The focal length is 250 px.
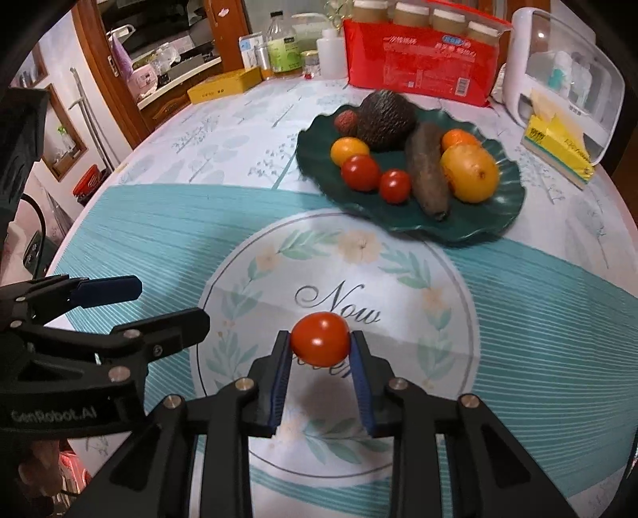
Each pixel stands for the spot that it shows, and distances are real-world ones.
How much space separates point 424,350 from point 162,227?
0.269 meters

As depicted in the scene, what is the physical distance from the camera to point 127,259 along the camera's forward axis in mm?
208

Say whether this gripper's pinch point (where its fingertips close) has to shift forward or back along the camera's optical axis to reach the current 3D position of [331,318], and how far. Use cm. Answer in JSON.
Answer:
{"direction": "back", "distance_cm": 1.9}

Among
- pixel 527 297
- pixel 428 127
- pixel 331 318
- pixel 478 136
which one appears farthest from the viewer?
pixel 478 136

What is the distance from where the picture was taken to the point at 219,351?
15.0cm

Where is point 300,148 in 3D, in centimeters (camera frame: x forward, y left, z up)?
(21.3, 1.9, 12.2)

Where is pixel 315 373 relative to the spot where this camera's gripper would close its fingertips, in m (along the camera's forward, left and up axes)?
(0.009, 0.004, -0.023)

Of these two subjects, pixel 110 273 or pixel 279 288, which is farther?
pixel 110 273

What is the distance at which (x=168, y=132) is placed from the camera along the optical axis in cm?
38.1

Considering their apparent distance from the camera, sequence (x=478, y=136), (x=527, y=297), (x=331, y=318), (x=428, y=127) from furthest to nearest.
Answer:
(x=478, y=136) → (x=428, y=127) → (x=527, y=297) → (x=331, y=318)

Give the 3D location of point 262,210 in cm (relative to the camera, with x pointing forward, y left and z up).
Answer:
(21.0, 5.2, 5.8)

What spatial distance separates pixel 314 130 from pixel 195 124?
30.3 cm

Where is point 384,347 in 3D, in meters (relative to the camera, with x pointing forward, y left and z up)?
(0.141, -0.039, -0.045)

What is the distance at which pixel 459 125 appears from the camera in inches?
9.09

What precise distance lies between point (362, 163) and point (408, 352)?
147mm

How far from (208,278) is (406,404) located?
0.550 ft

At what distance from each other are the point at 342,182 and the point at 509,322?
0.578 ft

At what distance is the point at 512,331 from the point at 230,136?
40.4cm

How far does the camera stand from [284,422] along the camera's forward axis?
12.5cm

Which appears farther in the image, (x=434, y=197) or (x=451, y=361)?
(x=434, y=197)

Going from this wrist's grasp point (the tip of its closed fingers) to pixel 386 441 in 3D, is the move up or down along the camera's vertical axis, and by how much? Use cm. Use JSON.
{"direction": "down", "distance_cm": 6.0}

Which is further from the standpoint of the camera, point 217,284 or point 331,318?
point 217,284

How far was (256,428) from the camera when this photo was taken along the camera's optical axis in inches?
2.48

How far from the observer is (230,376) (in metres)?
0.141

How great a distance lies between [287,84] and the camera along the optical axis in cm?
41.6

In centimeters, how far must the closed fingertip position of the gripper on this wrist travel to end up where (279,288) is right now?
5.7

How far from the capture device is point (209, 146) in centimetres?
29.7
